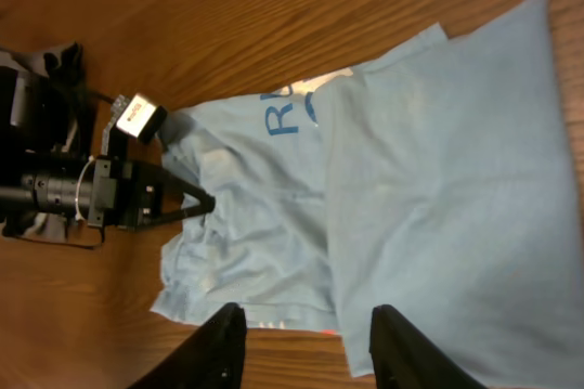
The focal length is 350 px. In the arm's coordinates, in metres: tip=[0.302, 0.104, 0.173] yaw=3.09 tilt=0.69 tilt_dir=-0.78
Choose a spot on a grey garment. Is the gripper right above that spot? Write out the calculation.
Grey garment: at (455, 233)
Spot straight below the gripper: (442, 246)
Offset right in the image ≈ 0.010 m
Offset up in the image ≈ 0.010 m
Image right, in the arm's axes = (cos(yaw), sin(yaw)) = (cos(3.09), sin(3.09)) = (-0.999, 0.052)
Image up, in the arm's axes = (-sin(yaw), cos(yaw)) = (-0.052, -0.999)
Move = offset right · image right + offset up · image up = 0.010 · (-0.999, 0.052) + 0.010 · (-0.052, -0.999) = (-0.011, -0.009) m
New position = tip + move = (0.302, 0.104) + (-0.011, -0.009) = (0.291, 0.095) m
Length of the move = √((-0.011)² + (-0.009)²) = 0.014 m
Lined up (within 0.02 m)? 0.014 < 0.02, so yes
